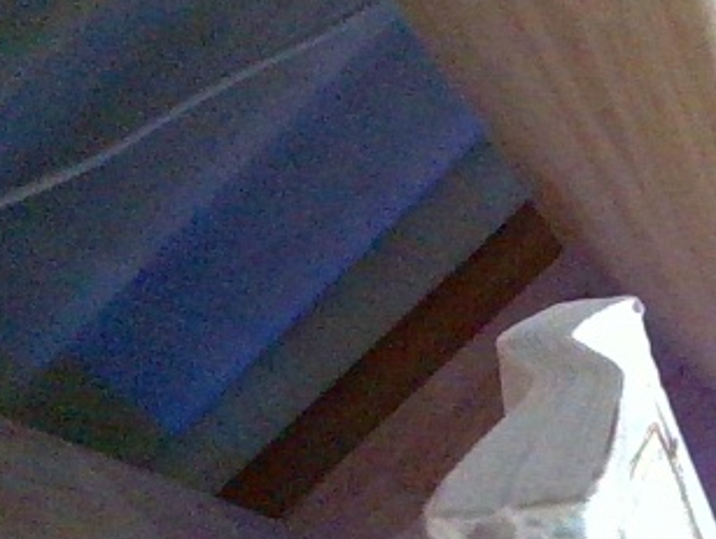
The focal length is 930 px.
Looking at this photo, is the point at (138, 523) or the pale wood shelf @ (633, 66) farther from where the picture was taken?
The more distant is the point at (138, 523).
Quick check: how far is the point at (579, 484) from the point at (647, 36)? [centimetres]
approx 18.7 centimetres
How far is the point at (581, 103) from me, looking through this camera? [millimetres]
330 millimetres or so.
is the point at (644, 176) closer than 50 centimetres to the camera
yes
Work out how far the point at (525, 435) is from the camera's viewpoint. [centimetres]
7.4 centimetres, roughly.
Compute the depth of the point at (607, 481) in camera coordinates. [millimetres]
Maybe 62 millimetres.
